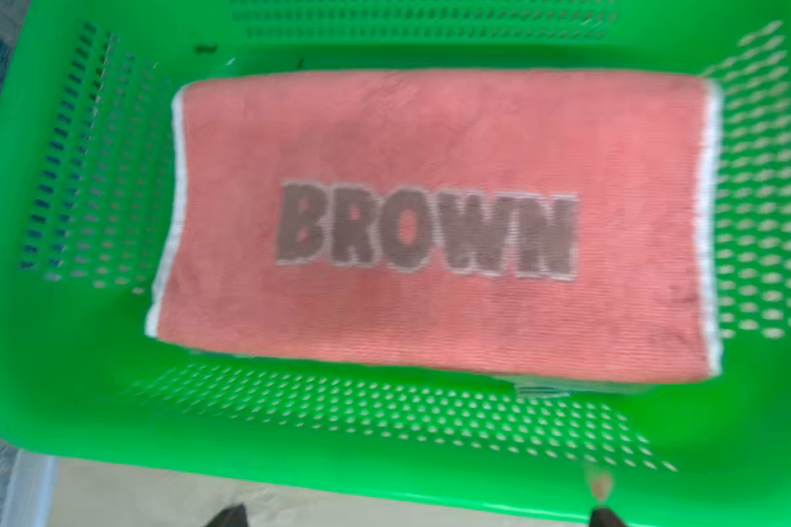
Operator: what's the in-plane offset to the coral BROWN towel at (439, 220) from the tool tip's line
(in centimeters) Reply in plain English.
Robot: For a straight-on approach to the coral BROWN towel, shift the end effector 1.3cm right and 0.4cm up.
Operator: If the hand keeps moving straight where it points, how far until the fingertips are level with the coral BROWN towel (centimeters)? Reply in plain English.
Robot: Projected onto the approach axis, the distance from the fingertips to the coral BROWN towel comes to 13.1cm.
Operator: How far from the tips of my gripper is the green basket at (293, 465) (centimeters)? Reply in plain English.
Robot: The green basket lies roughly 8.3cm from the fingertips.
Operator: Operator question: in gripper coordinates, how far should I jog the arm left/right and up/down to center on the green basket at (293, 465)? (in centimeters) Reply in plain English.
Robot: The in-plane displacement from the gripper axis to the green basket at (293, 465) amounts to 4.4cm left and 5.2cm down.
